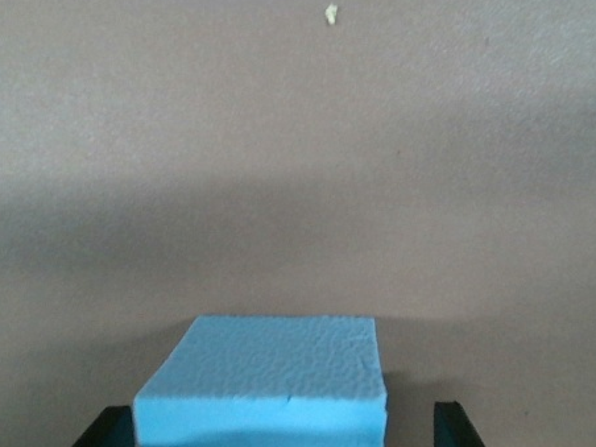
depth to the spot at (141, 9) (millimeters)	156
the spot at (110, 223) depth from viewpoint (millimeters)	169
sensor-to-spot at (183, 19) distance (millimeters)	156
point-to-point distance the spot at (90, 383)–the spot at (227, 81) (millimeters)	113
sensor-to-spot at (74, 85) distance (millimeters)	162
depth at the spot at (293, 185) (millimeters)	162
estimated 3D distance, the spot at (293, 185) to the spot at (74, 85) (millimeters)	75
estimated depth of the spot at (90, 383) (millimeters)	179
